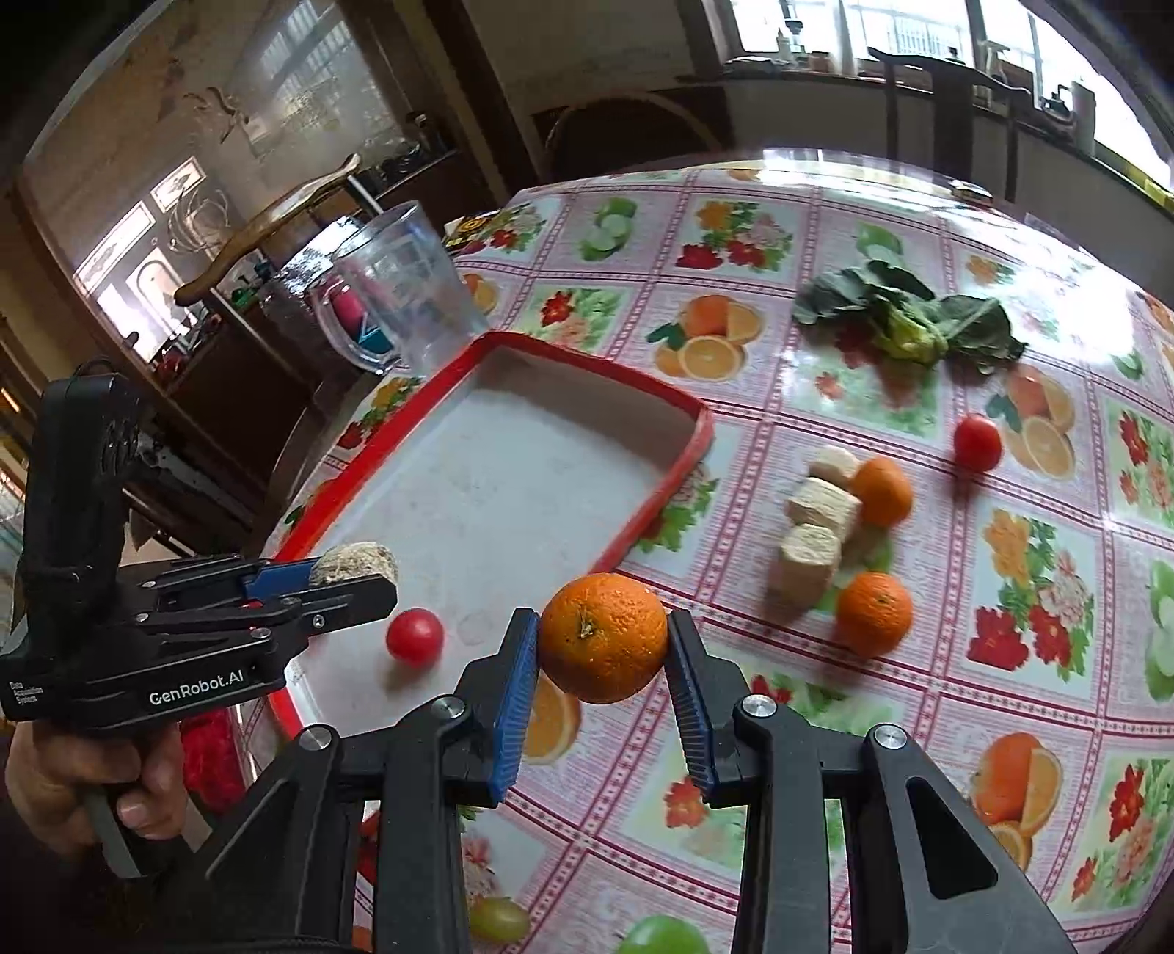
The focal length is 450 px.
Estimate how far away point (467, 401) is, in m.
0.337
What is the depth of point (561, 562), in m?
0.240
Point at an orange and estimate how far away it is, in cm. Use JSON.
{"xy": [605, 627], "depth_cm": 10.5}
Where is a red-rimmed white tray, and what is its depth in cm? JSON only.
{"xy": [519, 475], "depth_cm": 28.1}
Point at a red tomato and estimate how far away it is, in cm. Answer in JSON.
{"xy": [413, 634], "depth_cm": 21.2}
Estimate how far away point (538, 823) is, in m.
0.171
